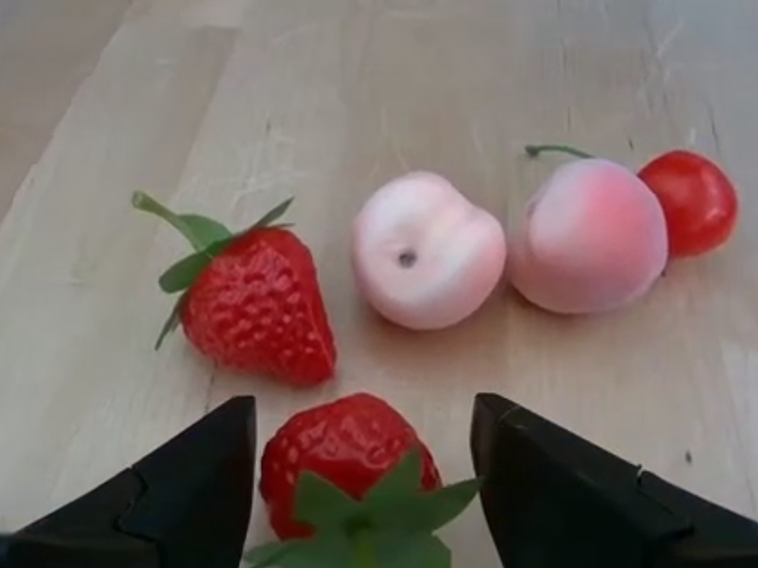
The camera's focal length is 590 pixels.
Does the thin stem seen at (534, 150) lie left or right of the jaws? right
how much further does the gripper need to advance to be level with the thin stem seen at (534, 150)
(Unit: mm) about 78 millimeters
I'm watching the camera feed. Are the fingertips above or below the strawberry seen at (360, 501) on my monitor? above
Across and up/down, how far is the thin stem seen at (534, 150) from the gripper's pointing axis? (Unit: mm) 53 millimeters right, 44 millimeters up
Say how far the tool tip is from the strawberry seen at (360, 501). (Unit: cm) about 1.7 centimeters
